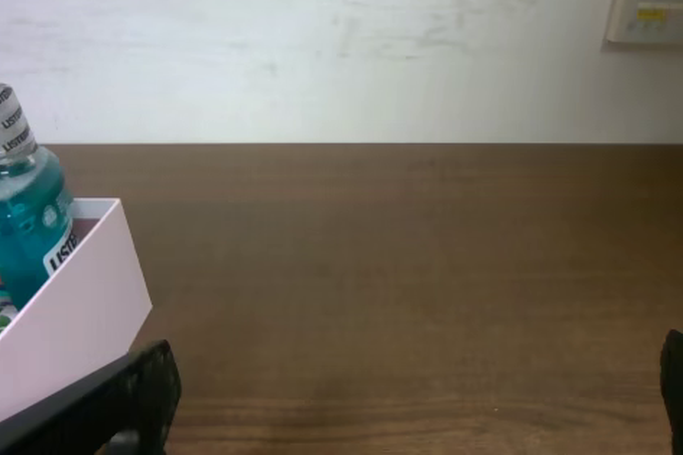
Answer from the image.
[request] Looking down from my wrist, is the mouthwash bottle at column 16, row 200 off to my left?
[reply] yep
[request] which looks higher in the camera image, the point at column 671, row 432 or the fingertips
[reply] the fingertips
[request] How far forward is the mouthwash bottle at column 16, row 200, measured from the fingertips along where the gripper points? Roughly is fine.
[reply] 5 inches
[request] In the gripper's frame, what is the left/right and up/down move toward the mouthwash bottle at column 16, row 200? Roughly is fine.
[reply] left: 7 inches, down: 1 inch
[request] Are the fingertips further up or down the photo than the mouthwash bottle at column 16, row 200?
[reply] down
